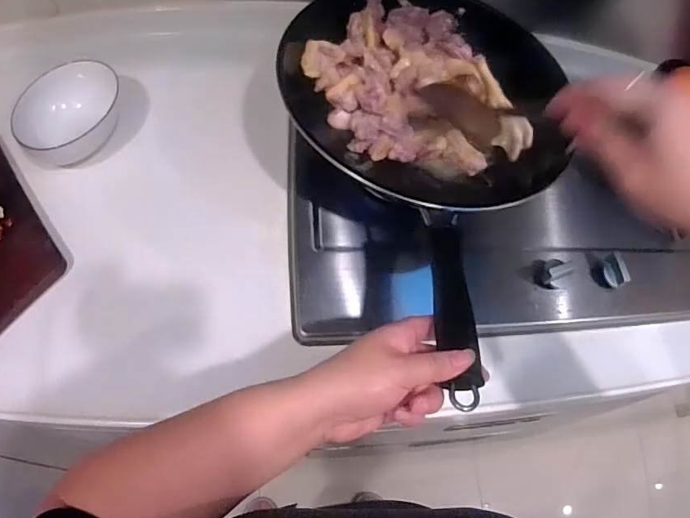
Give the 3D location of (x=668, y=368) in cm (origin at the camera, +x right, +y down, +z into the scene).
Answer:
(43.1, 14.7, 56.3)

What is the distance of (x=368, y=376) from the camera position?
0.308 metres

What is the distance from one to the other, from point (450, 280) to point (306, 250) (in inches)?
8.74

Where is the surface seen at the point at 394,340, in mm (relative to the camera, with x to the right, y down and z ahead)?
(33, 54, 330)

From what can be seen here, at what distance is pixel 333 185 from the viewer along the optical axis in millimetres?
610

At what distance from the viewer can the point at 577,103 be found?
9.87 inches

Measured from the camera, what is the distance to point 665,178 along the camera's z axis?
0.682 ft

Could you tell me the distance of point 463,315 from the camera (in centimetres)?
36.8

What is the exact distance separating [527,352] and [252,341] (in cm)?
30.8

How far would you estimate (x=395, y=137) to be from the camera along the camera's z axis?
0.543 m

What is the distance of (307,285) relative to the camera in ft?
1.778

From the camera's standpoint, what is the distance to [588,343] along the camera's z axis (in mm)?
556

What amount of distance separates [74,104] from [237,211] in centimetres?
27.4

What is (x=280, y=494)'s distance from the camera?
1.194m

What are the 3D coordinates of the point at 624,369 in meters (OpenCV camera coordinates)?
(0.349, 0.138, 0.551)

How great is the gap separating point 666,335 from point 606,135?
1.567 feet
